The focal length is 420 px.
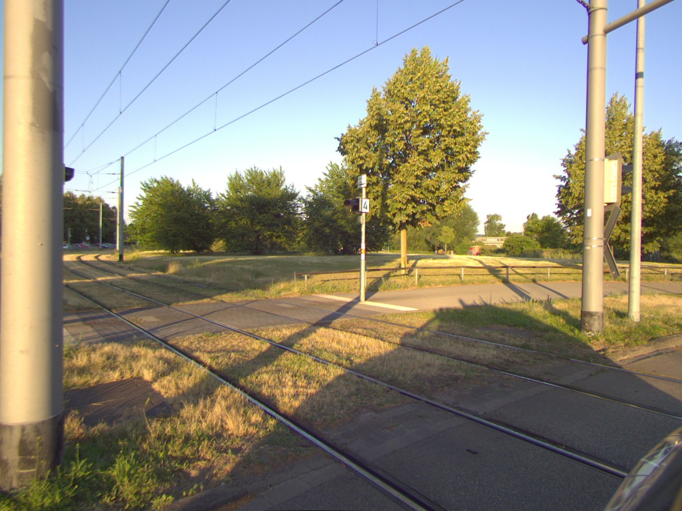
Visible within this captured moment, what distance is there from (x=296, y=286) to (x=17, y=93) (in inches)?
548

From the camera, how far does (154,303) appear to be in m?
11.0

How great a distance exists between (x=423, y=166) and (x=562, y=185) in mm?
12604

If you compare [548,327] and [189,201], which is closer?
[548,327]

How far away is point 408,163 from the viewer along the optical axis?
16.7 metres

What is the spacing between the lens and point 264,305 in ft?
37.1

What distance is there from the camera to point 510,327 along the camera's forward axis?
856 cm

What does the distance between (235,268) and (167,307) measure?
11809 mm

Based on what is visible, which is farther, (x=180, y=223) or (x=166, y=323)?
(x=180, y=223)

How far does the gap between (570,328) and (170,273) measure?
67.5 ft

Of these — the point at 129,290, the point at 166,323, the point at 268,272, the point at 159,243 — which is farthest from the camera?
the point at 159,243

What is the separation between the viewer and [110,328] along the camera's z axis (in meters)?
7.63

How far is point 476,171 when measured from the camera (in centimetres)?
2015

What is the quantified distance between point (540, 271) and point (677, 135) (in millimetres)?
8686

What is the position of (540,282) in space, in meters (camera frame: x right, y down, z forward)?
(8.26, 1.07, 18.15)

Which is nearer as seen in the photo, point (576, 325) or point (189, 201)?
point (576, 325)

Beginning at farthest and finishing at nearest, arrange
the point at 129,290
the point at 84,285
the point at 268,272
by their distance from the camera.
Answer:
the point at 268,272, the point at 84,285, the point at 129,290

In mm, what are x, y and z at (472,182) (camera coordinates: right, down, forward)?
(5415, -2920, 17882)

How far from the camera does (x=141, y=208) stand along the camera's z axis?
4690cm

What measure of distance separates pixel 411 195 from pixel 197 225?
111 ft

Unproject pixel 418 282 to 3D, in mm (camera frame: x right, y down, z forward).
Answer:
(2945, 970, 16345)

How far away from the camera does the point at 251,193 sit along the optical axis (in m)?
46.5

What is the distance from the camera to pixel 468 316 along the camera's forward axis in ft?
31.5
